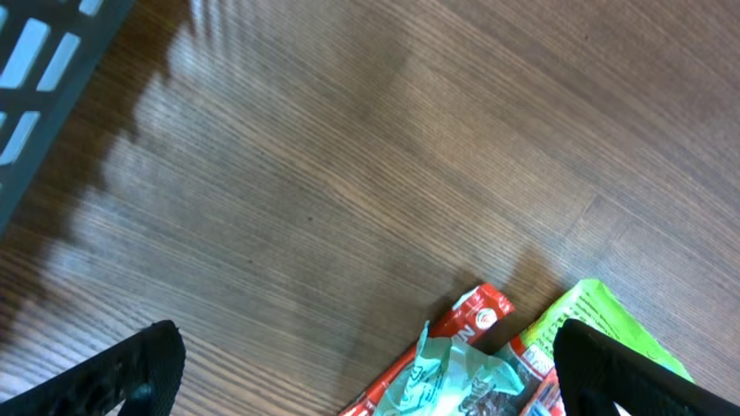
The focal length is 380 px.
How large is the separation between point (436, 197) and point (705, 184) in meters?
0.21

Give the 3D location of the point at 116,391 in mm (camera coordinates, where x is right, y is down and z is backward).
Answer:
(-49, 35, -72)

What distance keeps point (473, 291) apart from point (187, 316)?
185 mm

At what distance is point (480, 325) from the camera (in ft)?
0.82

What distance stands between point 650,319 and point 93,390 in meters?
0.35

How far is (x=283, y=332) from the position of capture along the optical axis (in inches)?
9.68

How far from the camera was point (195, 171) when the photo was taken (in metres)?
0.22

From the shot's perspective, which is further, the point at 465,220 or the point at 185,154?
the point at 465,220

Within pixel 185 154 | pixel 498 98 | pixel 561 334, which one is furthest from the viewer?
pixel 498 98

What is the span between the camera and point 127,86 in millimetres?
206

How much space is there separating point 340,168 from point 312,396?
15.9 centimetres

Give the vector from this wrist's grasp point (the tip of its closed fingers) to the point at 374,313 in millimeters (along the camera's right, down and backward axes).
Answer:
(3, 37, -158)

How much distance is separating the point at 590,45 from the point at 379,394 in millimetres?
270

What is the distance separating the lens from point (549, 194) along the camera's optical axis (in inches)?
10.14

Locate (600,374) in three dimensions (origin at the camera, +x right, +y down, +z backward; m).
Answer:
(0.048, 0.035, -0.077)

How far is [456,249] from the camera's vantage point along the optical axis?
9.99 inches

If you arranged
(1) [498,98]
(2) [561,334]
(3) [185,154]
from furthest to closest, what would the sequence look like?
1. (1) [498,98]
2. (3) [185,154]
3. (2) [561,334]

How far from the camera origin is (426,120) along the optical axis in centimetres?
23.5

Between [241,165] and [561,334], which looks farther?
[241,165]

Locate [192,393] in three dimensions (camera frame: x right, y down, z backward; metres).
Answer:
(-0.117, 0.121, -0.244)

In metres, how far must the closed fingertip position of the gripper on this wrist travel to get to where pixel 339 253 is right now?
0.15

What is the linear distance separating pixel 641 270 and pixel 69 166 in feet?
1.27

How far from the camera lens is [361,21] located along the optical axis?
21.8 centimetres

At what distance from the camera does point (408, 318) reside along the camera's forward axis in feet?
0.85

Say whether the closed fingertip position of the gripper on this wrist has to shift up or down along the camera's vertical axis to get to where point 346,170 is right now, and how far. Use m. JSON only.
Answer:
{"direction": "up", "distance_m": 0.057}

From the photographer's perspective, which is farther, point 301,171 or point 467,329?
point 467,329

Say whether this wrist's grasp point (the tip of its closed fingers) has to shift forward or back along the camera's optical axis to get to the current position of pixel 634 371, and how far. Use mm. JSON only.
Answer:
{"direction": "back", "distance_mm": 27}
